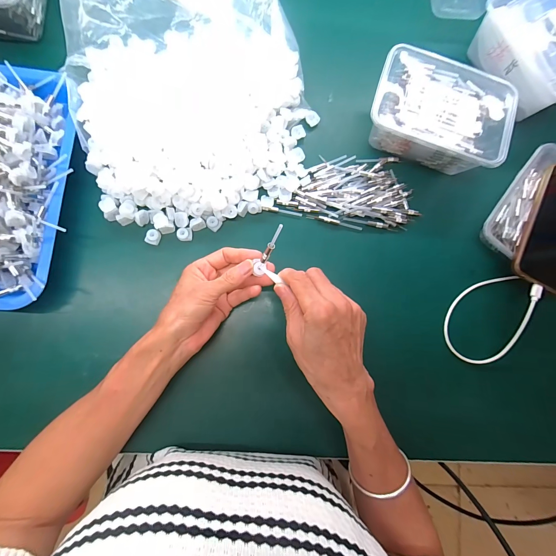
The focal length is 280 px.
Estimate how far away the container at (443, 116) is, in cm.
36.7
